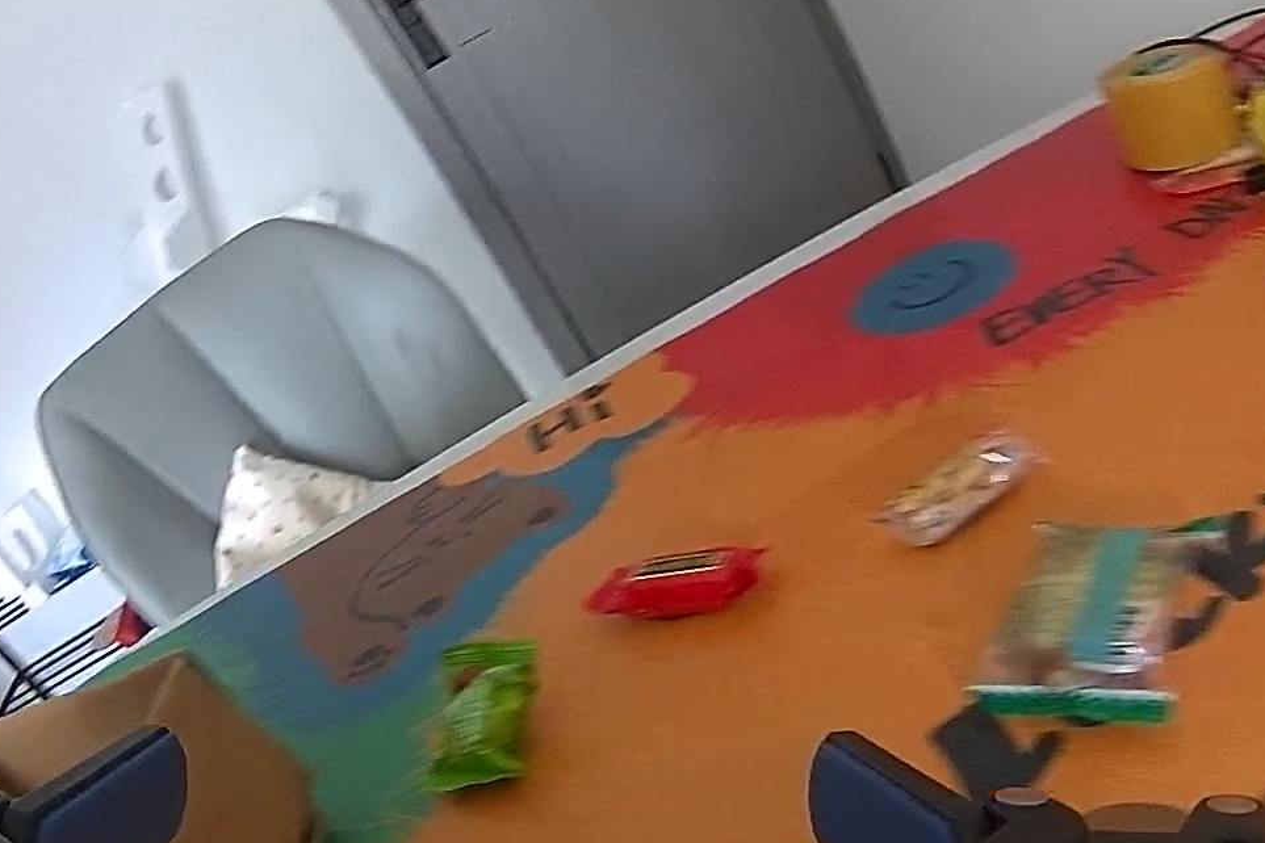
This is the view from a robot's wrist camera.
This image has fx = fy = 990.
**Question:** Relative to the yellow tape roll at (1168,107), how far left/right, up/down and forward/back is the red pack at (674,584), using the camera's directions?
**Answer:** left 28.7 centimetres, down 23.9 centimetres, back 3.1 centimetres

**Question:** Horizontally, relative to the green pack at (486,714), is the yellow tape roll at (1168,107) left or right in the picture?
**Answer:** right

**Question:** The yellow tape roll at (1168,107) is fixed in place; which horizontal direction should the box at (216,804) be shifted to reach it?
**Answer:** right

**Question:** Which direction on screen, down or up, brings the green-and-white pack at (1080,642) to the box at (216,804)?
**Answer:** down

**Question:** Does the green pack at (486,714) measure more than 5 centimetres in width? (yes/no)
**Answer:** no

